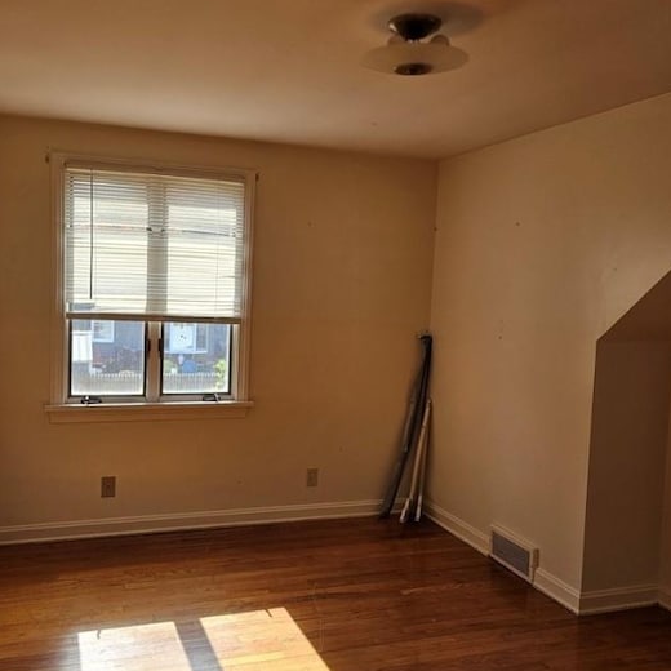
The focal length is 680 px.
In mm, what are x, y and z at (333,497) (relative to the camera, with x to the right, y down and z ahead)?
(-14, 1037, 4348)

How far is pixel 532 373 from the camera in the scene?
3520 mm

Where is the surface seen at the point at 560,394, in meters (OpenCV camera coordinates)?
(1.08, 0.28, 3.33)

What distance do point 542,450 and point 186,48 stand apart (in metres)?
2.45

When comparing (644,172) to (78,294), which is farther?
(78,294)

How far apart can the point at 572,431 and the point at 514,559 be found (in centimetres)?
81

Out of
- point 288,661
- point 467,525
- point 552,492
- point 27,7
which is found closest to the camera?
point 27,7

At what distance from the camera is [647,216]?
9.50ft

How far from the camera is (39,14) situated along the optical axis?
2148mm

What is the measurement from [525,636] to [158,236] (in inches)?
108

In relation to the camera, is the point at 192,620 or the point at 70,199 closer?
the point at 192,620

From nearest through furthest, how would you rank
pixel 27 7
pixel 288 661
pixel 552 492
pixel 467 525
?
pixel 27 7
pixel 288 661
pixel 552 492
pixel 467 525

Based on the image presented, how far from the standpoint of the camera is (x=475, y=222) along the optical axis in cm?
403

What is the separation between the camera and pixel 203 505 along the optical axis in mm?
4049

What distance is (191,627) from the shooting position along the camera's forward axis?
2.85m

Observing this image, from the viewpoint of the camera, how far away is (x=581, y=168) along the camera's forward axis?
3231 millimetres

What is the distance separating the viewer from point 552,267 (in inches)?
134

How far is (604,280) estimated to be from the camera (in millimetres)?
3092

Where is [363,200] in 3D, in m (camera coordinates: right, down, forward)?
(0.17, -0.83, 4.25)

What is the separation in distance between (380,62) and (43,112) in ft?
6.79

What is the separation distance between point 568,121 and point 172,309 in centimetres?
228

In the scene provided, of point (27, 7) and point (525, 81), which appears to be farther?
point (525, 81)

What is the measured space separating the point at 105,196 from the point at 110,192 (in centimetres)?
4
